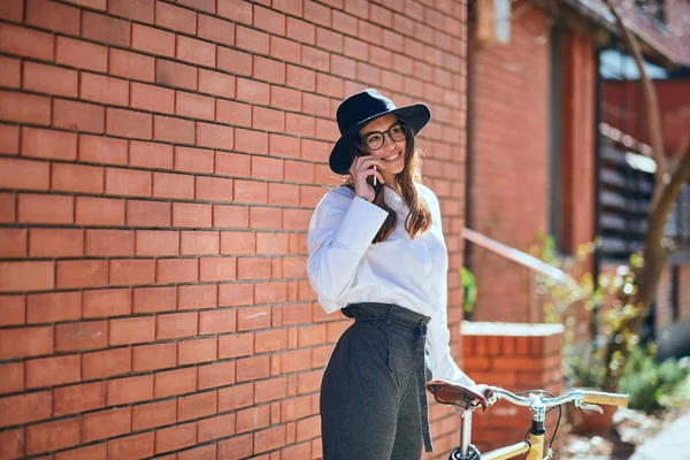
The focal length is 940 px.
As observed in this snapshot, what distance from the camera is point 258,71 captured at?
3.48 metres

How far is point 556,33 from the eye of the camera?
36.3 ft

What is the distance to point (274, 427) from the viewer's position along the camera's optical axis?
142 inches

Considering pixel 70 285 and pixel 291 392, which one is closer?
pixel 70 285

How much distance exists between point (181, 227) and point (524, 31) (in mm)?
7292

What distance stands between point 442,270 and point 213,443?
1013mm

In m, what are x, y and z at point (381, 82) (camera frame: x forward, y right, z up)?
(4.24, 0.16, 0.66)

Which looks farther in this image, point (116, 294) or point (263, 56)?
point (263, 56)

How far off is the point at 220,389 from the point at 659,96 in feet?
56.1

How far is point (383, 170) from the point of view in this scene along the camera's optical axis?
3.01 metres

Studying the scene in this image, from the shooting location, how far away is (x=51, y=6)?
2652mm

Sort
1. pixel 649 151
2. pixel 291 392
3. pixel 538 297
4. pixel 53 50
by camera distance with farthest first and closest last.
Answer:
1. pixel 649 151
2. pixel 538 297
3. pixel 291 392
4. pixel 53 50

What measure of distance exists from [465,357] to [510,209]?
12.2ft

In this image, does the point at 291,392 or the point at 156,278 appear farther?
the point at 291,392

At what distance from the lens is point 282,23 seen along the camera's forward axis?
361cm

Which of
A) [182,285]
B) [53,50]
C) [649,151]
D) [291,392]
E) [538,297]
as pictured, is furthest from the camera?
[649,151]

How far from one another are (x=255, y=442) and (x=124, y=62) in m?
1.48

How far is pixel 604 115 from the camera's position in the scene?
51.0ft

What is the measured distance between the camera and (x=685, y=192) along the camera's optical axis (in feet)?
51.4

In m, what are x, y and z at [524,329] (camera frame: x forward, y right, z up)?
(5.89, 1.12, -0.62)

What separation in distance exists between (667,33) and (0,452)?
14570 mm

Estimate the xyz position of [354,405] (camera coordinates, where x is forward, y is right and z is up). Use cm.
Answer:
(276, 3, -51)

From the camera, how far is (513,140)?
30.9 ft
